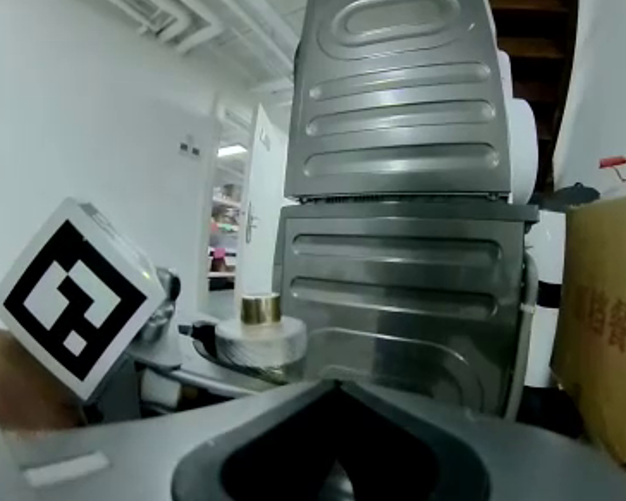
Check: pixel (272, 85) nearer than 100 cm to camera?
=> nope
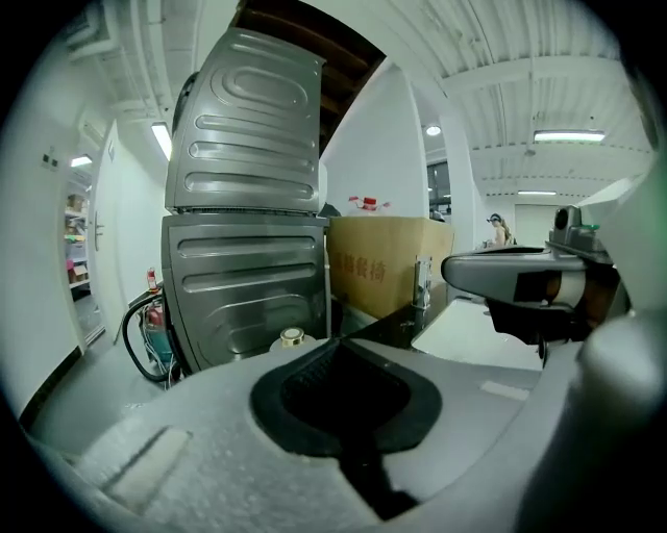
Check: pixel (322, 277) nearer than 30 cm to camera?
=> nope
